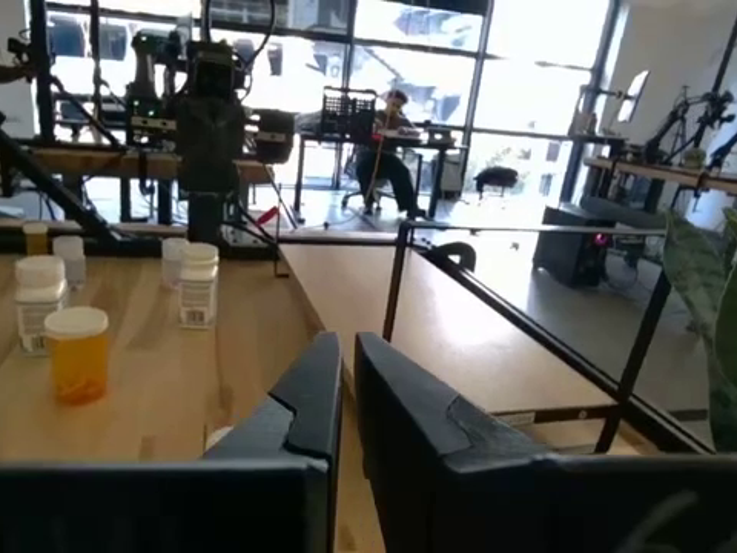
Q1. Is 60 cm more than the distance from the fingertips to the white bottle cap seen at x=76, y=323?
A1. yep

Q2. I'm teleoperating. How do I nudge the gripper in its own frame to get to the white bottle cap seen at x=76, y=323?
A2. 19.0 cm left; 11.0 cm down; 24.6 cm forward

